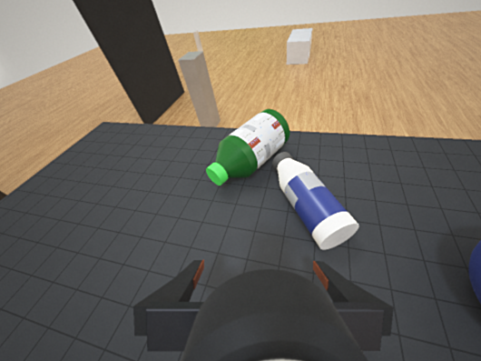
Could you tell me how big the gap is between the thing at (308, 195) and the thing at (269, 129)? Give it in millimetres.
13 mm

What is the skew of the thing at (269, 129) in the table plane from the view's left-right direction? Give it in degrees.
48°

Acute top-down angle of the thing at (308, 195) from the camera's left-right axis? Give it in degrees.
72°

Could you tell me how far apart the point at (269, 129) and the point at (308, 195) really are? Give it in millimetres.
122 mm

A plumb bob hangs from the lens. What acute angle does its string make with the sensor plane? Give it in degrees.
46°

